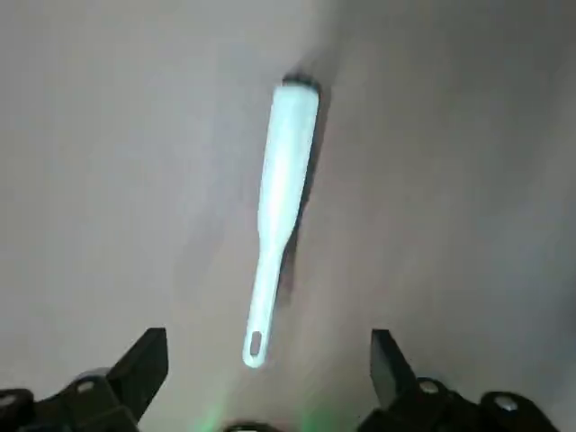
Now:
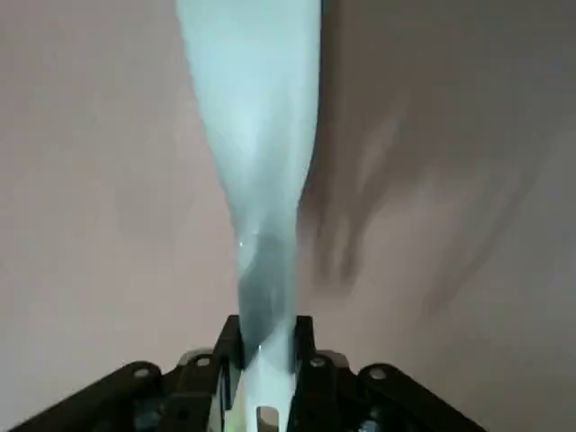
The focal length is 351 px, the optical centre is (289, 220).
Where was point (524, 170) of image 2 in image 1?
[378, 209]
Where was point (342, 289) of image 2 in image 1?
[297, 277]
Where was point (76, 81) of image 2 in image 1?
[162, 165]
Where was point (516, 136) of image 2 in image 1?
[372, 193]
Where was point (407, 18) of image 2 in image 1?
[320, 145]
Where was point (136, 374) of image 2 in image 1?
on the gripper
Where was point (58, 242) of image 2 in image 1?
[127, 254]
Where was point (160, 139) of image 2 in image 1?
[202, 194]
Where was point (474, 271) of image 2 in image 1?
[366, 262]
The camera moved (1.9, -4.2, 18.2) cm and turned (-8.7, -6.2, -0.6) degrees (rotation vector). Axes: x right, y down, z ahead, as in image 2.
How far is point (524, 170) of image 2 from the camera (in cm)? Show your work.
In image 1: (378, 209)
Lens distortion: small
With the camera's turn undone = (378, 209) rotated by (8.7, 6.2, 0.6) degrees = (422, 155)
Disparity in x = 422 - 524 = -102 px
Pixels from centre = 422 - 289 = 133 px
Depth = (focal length * move right - pixels from centre * move ahead) / disparity = (351 * 1.9 - 133 * 18.2) / (-102) = (666.9 - 2420.6) / (-102) = -1753.7 / (-102) = 17.2 cm
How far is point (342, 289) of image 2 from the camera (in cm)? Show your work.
In image 1: (297, 277)
Lens distortion: small
With the camera's turn undone = (297, 277) rotated by (8.7, 6.2, 0.6) degrees = (335, 224)
Disparity in y = 224 - 289 = -65 px
Pixels from centre = 224 - 220 = 4 px
Depth = (focal length * move down - pixels from centre * move ahead) / disparity = (351 * (-4.2) - 4 * 18.2) / (-65) = (-1474.2 - 72.8) / (-65) = -1547 / (-65) = 23.8 cm
